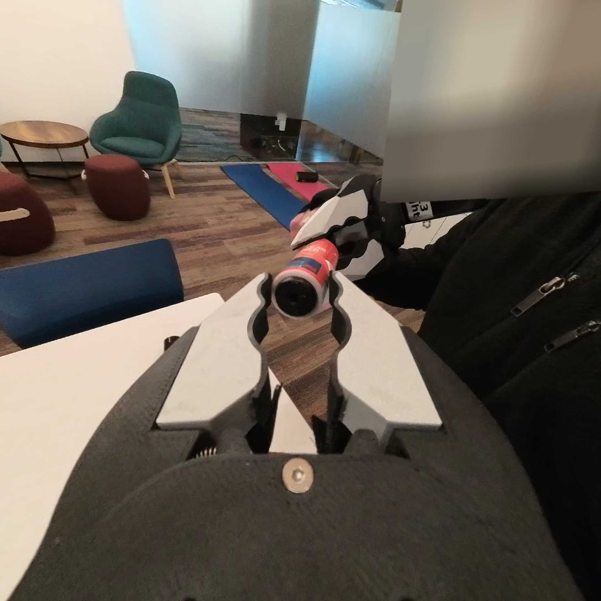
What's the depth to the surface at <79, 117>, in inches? I'd estimate 99.4 in.
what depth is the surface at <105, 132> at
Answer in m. Roughly 2.497 m.
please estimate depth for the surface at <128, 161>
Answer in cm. I'd say 215.6 cm.
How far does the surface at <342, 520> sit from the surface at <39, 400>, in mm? About 854 mm.
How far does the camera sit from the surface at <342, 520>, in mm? The camera is 43 mm from the surface at <342, 520>.
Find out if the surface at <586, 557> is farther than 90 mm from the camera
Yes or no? yes
